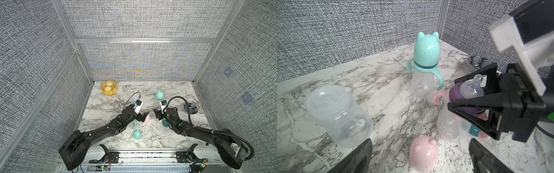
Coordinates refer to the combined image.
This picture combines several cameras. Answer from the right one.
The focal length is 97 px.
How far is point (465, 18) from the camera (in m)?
0.574
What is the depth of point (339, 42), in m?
0.395
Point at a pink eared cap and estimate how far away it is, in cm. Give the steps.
Position in the image: (423, 151)
Edges: (409, 153), (439, 153)
Size in the image = 439 - 409 = 30 px
True size ~ 6.0 cm
Distance = focal length * true size / size in the image = 97 * 6.0 / 30 = 19.4 cm
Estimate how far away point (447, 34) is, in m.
0.707
